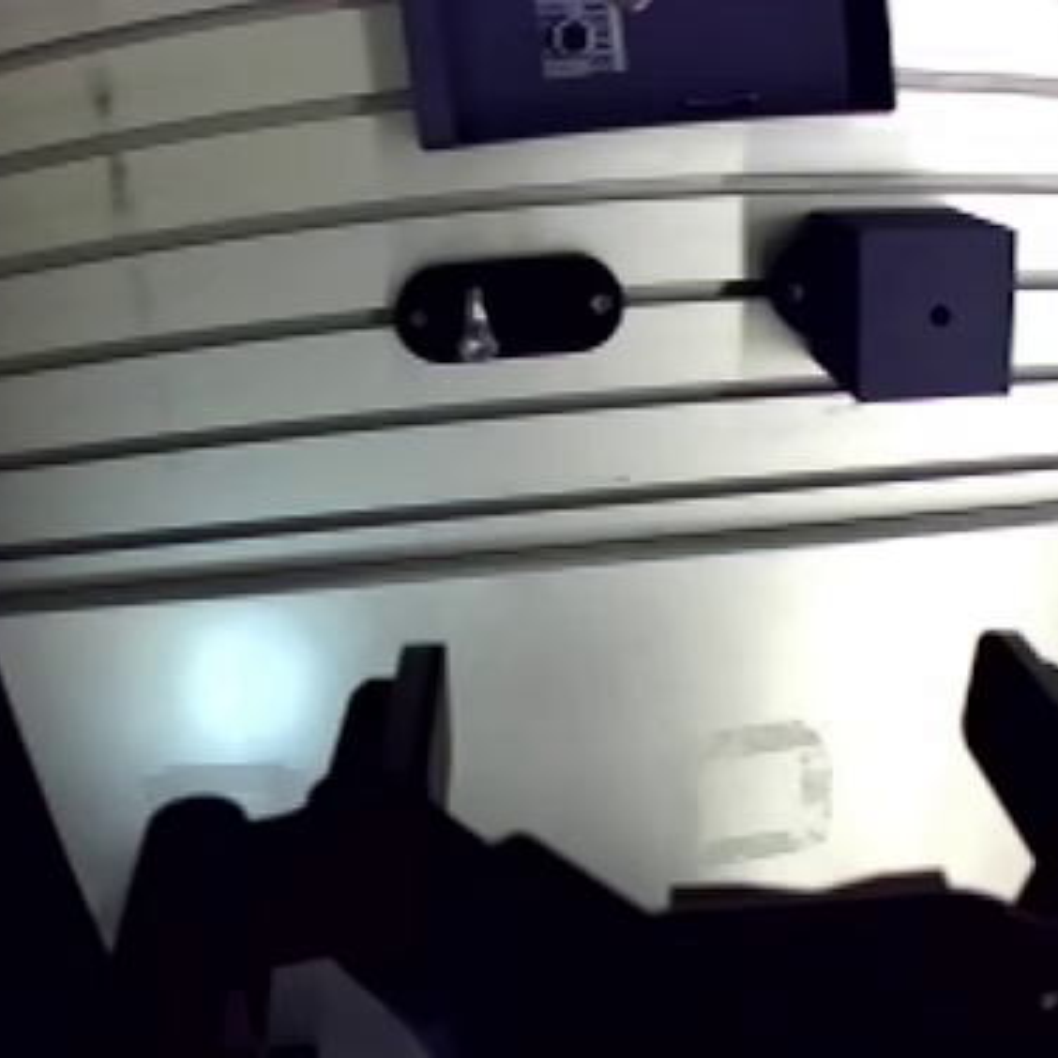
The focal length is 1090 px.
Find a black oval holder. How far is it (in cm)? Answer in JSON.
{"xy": [507, 308], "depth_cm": 47.6}
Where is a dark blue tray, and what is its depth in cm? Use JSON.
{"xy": [772, 74], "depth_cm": 44.3}
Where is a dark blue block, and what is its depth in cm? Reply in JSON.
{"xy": [904, 294], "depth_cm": 42.3}
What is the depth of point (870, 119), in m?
0.46
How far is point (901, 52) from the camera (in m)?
0.44
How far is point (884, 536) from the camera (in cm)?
54.0
